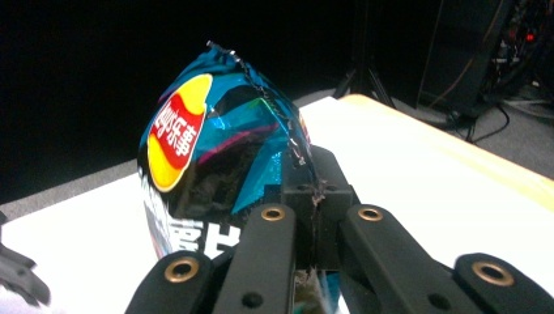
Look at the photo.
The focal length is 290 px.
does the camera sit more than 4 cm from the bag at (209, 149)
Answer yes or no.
Yes
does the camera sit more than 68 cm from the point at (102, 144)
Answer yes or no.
Yes
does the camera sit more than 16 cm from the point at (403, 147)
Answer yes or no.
Yes
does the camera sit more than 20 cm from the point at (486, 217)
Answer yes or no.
Yes
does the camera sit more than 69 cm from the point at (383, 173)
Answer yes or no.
No
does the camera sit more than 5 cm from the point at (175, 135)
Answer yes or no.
Yes
